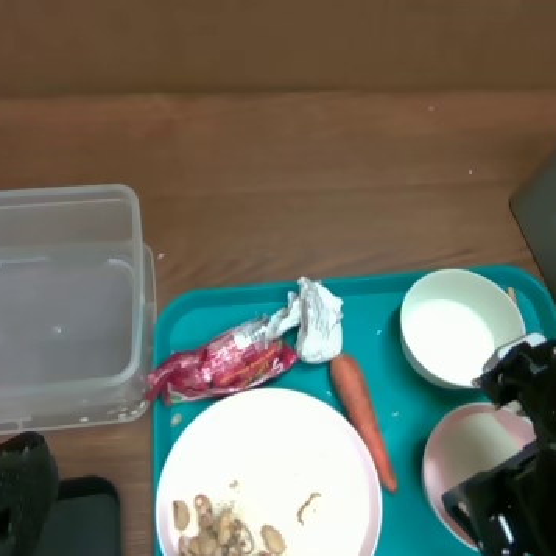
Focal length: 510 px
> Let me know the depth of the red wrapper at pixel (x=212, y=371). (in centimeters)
About 46.3 cm from the camera.
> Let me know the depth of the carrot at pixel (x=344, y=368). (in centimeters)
About 47.0 cm from the camera.
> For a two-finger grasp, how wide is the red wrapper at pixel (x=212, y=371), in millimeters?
50 mm
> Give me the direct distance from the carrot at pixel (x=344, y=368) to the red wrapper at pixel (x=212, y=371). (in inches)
I get 4.8 in.
